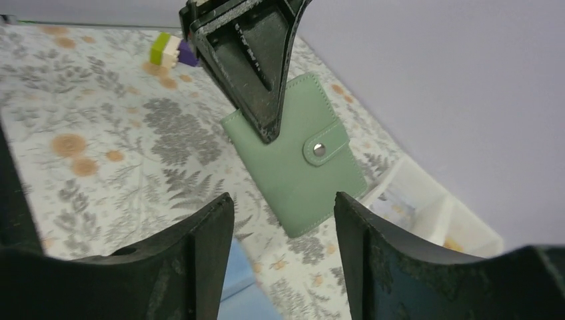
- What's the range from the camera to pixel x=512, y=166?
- Approx. 573 mm
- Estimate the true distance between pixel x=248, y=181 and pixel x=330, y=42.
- Approx. 531 mm
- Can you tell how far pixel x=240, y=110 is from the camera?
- Approx. 195 mm
